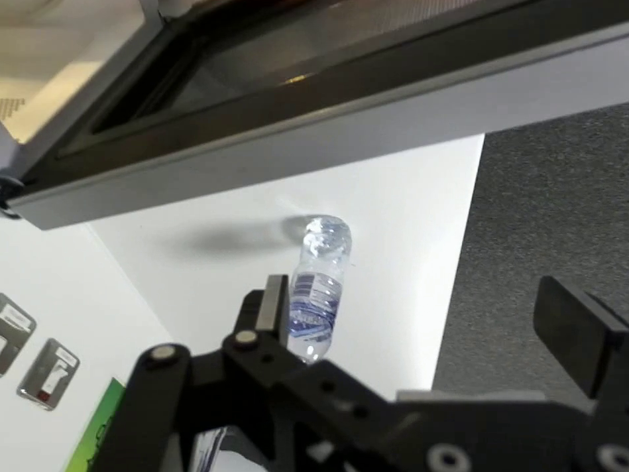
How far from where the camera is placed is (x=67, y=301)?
0.749 meters

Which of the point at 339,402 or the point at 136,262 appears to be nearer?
the point at 339,402

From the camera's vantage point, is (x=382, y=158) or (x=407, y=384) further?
(x=407, y=384)

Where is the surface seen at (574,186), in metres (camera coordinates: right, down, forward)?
(0.952, -0.181, 1.645)

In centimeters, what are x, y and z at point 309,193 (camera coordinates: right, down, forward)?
(-0.6, -5.4, 57.7)

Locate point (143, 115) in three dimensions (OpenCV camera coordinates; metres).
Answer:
(-0.111, -0.078, 0.295)

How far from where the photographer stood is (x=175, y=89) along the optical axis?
0.312 meters

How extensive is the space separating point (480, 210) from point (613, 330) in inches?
71.76

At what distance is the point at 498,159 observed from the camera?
5.284ft

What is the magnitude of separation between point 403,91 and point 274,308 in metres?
0.085

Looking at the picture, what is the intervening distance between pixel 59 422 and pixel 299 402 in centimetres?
82.6

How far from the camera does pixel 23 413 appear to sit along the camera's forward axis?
0.687 meters

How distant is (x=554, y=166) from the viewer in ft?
5.238

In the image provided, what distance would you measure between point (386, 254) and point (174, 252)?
0.355m

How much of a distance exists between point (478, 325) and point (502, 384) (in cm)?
70.4

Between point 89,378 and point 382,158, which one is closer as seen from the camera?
point 382,158

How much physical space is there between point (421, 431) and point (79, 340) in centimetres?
82.9

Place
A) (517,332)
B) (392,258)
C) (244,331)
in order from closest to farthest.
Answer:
(244,331)
(392,258)
(517,332)

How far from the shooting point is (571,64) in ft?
0.451

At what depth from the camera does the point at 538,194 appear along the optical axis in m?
1.707

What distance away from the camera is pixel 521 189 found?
5.573 ft

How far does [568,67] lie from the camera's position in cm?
13.8

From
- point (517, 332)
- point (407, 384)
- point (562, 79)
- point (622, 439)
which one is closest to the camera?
point (622, 439)
